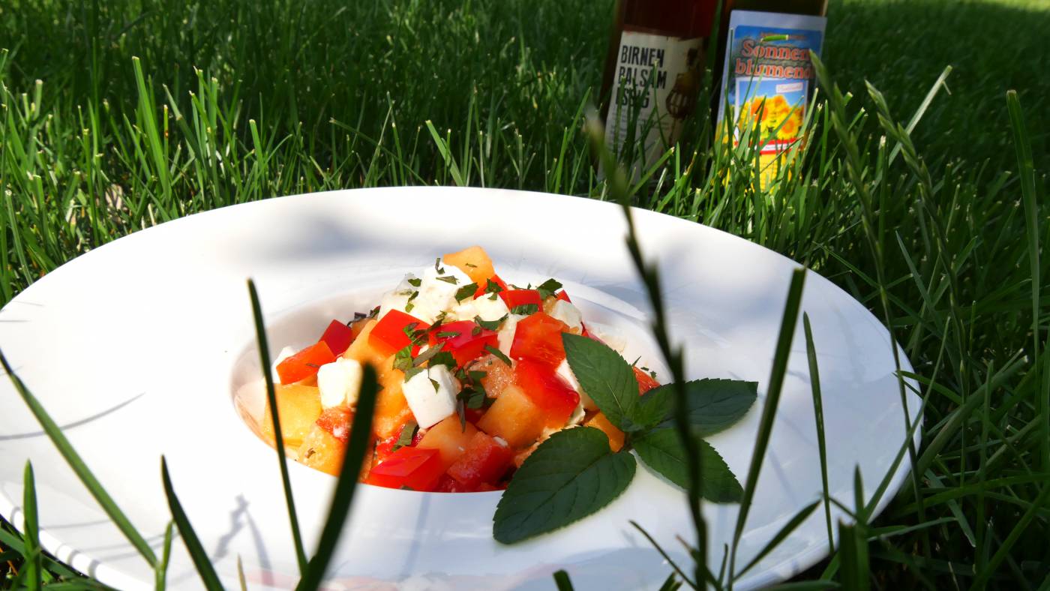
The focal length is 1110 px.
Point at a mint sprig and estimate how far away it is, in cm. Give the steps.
Position in the image: (606, 472)
Edges: (496, 507), (755, 383)
Size in pixels = √((755 - 496)² + (507 - 383)²) = 287 px
Real size ≈ 7.0 cm
Depth = focal length × real size / size in pixels = 1110 × 7.0 / 287 = 27.1 cm
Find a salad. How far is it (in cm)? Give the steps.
Position in the image: (442, 381)
Edges: (259, 422), (622, 346)
Size in pixels = √((622 - 259)² + (422 - 346)²) = 371 px
Real size ≈ 11.4 cm
Depth = focal length × real size / size in pixels = 1110 × 11.4 / 371 = 34.1 cm
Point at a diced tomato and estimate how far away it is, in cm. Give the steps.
Position in the image: (409, 469)
Edges: (364, 481), (441, 465)
Size in pixels = √((441 - 364)² + (481 - 465)²) = 79 px
Real size ≈ 2.2 cm
Depth = focal length × real size / size in pixels = 1110 × 2.2 / 79 = 30.9 cm
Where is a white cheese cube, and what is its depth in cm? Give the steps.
Position in the image: (432, 394)
Edges: (419, 426), (443, 365)
Size in pixels = √((443 - 419)² + (426 - 365)²) = 66 px
Real size ≈ 1.9 cm
Depth = focal length × real size / size in pixels = 1110 × 1.9 / 66 = 32.0 cm
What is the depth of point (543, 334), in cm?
34.1
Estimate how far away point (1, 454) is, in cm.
24.9
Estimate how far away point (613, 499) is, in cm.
26.0
